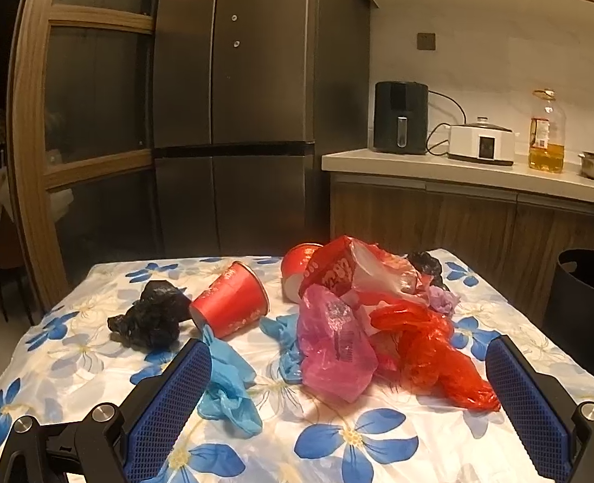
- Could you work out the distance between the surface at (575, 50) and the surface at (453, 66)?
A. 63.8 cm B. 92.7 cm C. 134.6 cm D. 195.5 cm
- A. 63.8 cm
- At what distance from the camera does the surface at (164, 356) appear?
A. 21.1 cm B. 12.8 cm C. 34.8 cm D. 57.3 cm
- C. 34.8 cm
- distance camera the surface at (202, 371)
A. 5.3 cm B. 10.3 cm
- B. 10.3 cm
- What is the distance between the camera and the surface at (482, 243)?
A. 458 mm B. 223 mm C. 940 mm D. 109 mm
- C. 940 mm
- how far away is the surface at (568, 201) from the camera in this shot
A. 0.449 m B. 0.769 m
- B. 0.769 m
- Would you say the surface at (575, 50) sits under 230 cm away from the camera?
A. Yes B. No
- A. Yes
